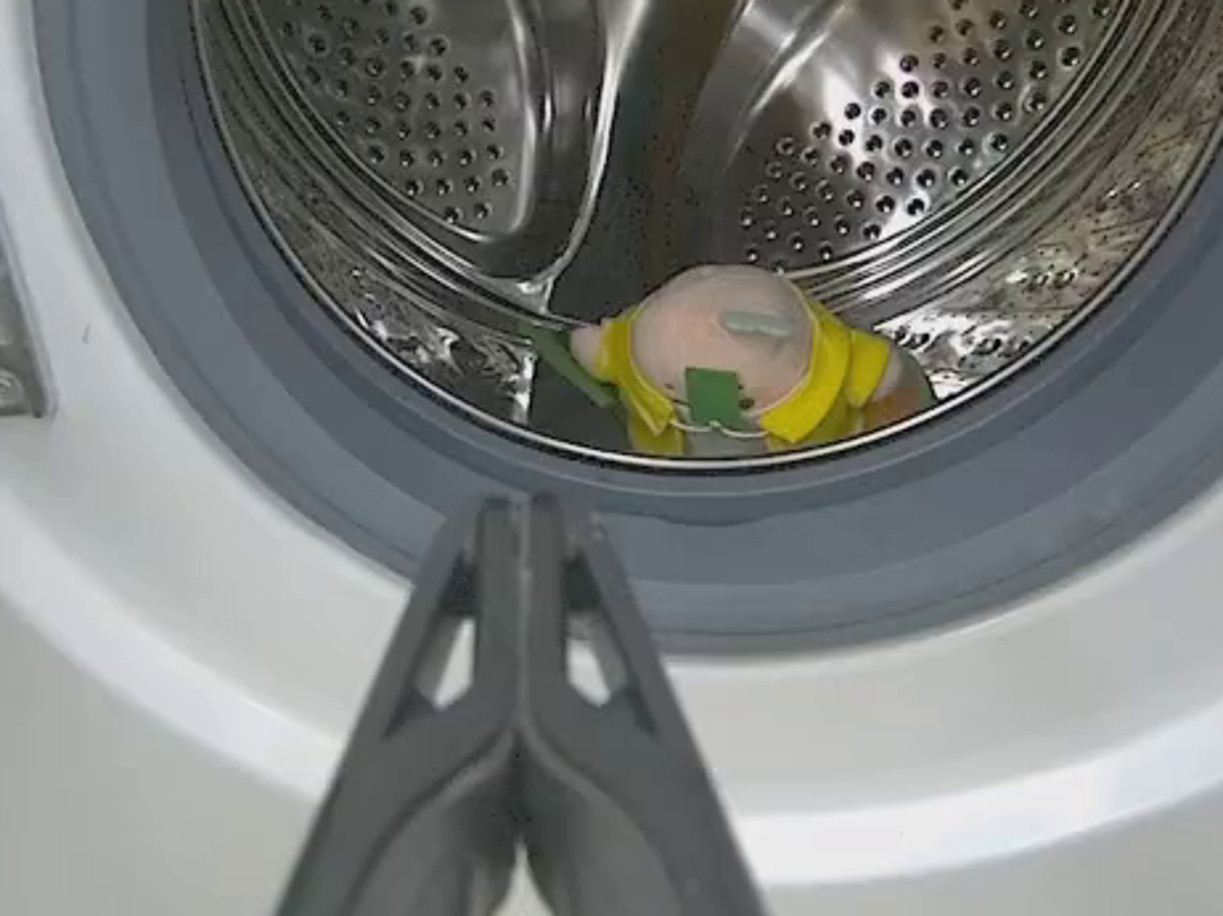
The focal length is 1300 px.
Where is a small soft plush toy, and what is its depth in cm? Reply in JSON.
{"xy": [729, 364], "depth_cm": 51.3}
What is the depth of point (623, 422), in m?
0.54
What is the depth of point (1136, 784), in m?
0.40
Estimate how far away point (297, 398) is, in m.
0.37
